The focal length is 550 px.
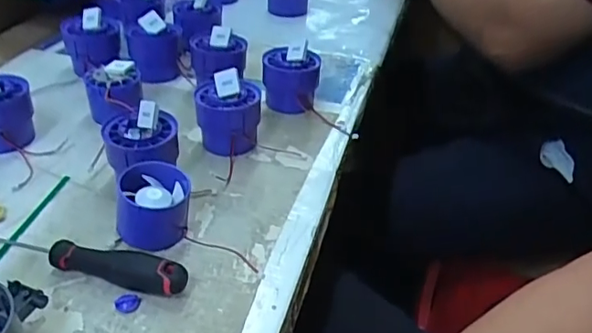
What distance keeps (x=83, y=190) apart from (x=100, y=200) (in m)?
0.018

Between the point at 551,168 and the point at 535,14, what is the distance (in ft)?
0.661

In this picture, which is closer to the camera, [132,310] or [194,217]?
[132,310]

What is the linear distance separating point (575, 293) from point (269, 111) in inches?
12.16

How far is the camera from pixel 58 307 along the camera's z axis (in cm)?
34.1

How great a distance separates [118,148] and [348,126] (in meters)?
0.217

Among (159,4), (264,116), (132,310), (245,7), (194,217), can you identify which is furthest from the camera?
(245,7)

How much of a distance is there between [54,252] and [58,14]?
43.6 cm

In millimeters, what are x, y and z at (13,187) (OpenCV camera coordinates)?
(-217, 16, 425)

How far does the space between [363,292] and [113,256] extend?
245 millimetres

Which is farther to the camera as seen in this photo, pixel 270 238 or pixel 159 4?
pixel 159 4

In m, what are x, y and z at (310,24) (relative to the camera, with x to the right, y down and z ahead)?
(0.019, -0.195, 0.761)

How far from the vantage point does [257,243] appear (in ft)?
1.299

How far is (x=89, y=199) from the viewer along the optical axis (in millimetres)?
425

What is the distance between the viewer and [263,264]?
38.0 cm

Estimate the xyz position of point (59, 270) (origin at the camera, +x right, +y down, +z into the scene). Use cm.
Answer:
(-15.4, 6.7, 36.0)

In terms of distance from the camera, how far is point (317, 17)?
745mm

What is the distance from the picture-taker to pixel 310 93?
53.5 cm

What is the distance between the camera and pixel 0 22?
26.58 inches

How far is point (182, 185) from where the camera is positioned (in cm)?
39.8

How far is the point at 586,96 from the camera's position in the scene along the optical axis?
69.2 centimetres

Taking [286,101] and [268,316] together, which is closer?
[268,316]

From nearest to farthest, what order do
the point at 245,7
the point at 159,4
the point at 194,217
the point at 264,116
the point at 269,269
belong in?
the point at 269,269 → the point at 194,217 → the point at 264,116 → the point at 159,4 → the point at 245,7
